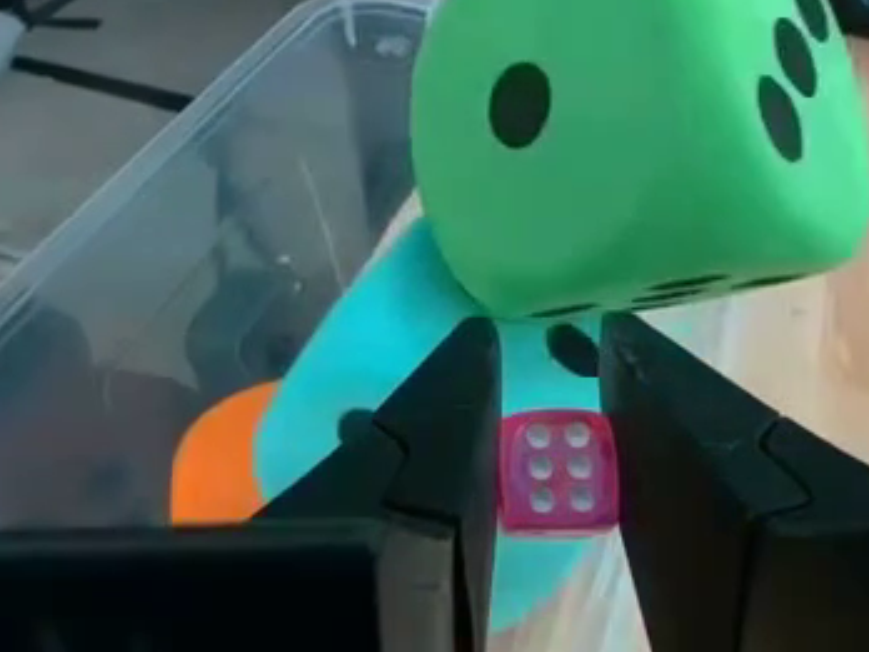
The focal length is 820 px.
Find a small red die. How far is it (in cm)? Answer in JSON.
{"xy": [555, 443], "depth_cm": 9.5}
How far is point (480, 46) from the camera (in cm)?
17.0
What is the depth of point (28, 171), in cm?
172.2
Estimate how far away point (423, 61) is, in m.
0.183
